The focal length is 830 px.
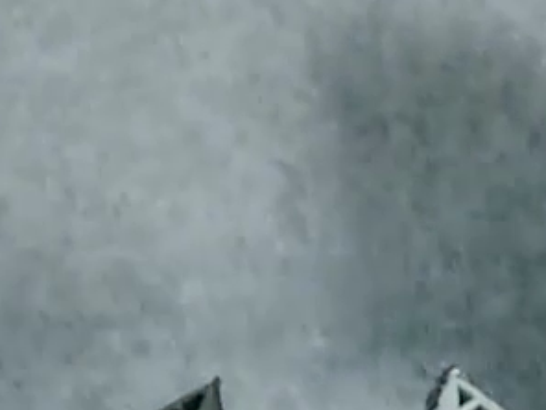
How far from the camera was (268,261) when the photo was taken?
0.368m

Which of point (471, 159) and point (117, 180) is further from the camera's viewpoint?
point (117, 180)

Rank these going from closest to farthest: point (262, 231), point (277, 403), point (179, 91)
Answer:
point (277, 403), point (262, 231), point (179, 91)

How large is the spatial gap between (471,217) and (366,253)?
4.6 cm

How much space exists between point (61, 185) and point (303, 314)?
0.143 metres

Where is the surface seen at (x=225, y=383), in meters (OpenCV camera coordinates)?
(-0.020, 0.076, 0.349)

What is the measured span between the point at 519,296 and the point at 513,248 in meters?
0.021

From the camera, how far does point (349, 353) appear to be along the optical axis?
0.341 m

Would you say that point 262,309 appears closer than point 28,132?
Yes

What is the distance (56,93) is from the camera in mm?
438

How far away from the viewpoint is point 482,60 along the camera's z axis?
1.265 feet

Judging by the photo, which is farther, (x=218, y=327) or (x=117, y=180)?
(x=117, y=180)

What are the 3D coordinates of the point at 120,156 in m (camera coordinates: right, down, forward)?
(-0.075, -0.024, 0.412)

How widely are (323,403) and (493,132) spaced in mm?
139

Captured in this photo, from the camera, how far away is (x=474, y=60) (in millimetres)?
386

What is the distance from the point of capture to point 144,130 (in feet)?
1.362

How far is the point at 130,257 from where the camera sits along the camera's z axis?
0.386m

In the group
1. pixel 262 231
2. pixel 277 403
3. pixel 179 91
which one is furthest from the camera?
pixel 179 91

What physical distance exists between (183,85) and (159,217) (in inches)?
2.81

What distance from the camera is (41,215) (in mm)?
408

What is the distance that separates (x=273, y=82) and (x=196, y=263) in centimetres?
9.7

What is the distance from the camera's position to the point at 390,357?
0.337 metres

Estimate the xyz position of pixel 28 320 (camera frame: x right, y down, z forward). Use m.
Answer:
(-0.115, 0.054, 0.385)
